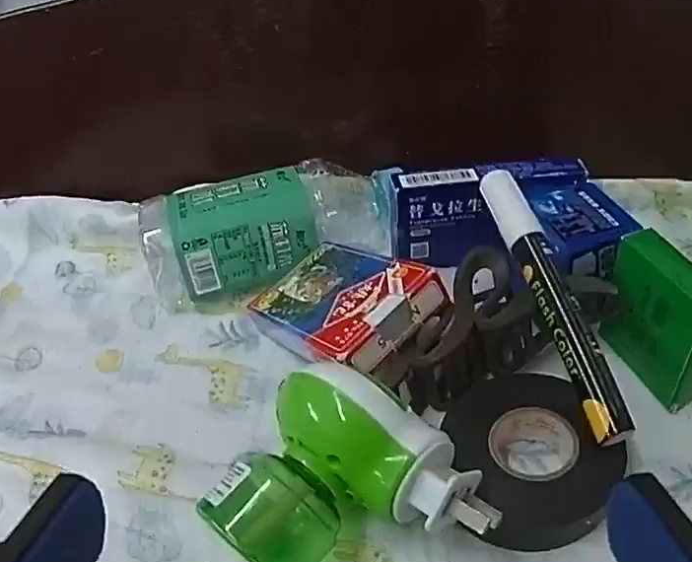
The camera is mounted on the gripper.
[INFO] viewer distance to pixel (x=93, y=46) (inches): 13.2
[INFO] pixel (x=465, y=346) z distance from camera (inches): 9.9
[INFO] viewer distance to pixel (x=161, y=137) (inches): 14.6
